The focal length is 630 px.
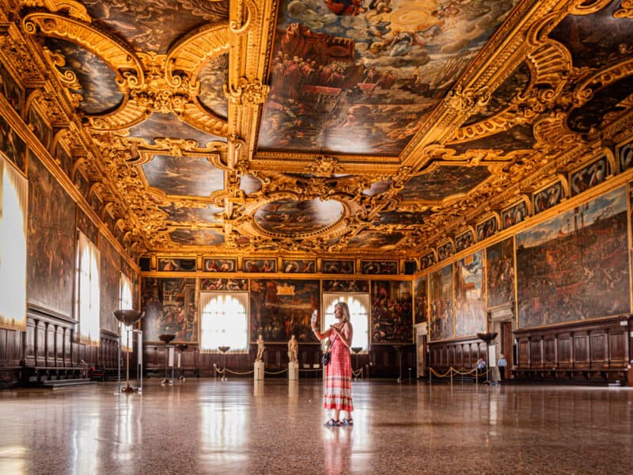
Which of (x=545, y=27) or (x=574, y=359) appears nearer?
(x=545, y=27)

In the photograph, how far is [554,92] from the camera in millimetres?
16219

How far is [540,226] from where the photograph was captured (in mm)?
23672

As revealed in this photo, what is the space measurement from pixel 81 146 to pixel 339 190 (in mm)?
9580

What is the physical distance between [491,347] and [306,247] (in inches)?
635

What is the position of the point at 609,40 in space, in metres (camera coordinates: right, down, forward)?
(6.30, -4.23, 13.62)

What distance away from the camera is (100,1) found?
11.7m

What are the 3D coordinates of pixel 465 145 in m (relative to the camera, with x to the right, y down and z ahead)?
(4.74, -2.93, 20.14)

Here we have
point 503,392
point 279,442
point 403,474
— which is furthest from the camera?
point 503,392

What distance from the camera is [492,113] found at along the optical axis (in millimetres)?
17625

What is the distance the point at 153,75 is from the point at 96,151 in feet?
21.5

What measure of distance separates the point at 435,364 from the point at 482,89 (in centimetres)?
2257

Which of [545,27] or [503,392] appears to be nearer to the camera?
[545,27]

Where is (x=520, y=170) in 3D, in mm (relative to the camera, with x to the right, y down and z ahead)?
(7338, -2408, 22828)

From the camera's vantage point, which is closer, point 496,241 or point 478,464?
point 478,464

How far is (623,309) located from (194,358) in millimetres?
26354

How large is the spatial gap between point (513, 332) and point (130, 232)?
63.6 ft

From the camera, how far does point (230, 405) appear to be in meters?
11.2

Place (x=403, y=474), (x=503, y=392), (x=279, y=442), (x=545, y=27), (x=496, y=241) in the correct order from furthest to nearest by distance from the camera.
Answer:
(x=496, y=241), (x=503, y=392), (x=545, y=27), (x=279, y=442), (x=403, y=474)

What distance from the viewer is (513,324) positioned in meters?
25.6

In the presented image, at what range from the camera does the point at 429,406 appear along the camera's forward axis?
11008 mm

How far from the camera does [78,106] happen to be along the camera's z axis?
55.7ft

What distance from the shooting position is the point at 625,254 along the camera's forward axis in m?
18.2
